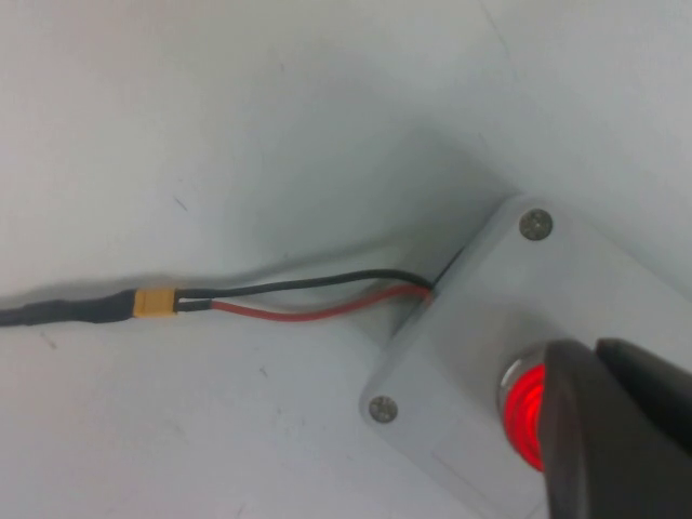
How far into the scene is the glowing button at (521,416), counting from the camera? 145mm
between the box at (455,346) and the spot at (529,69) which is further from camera The spot at (529,69)
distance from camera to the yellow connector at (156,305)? 248mm
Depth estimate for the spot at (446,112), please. 224mm
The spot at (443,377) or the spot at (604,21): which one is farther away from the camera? The spot at (604,21)
